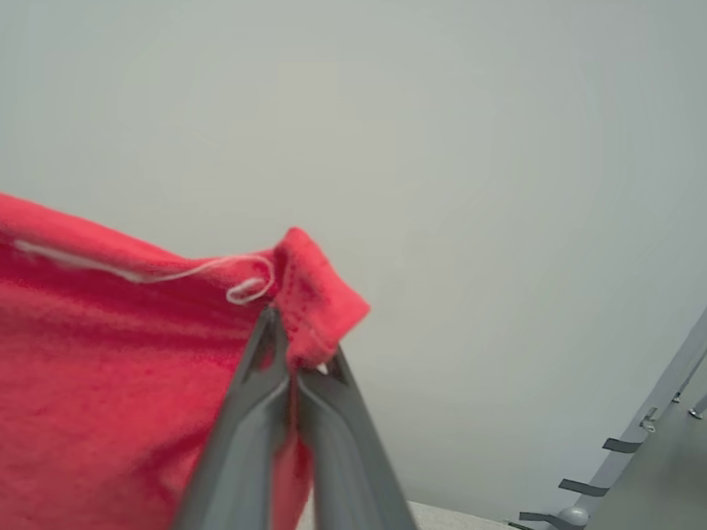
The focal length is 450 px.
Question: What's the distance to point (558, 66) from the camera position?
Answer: 47.5 centimetres

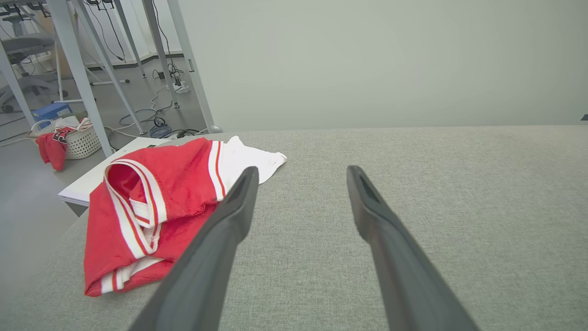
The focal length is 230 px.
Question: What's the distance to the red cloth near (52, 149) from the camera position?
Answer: 96.6 centimetres

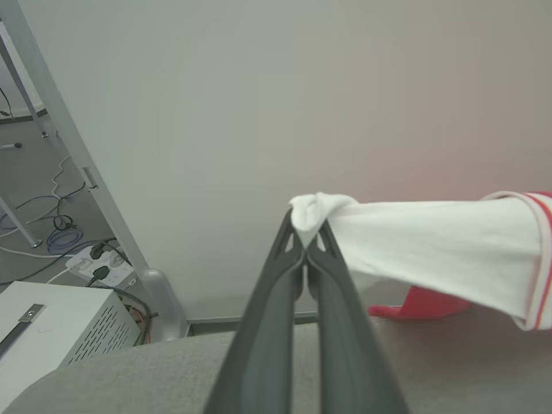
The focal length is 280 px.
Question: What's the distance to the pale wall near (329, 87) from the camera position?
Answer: 30.7 centimetres

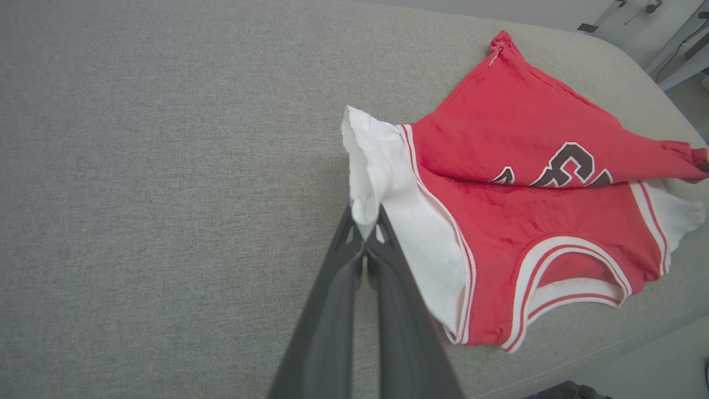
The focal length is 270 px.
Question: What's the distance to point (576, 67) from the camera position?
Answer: 41.2 centimetres

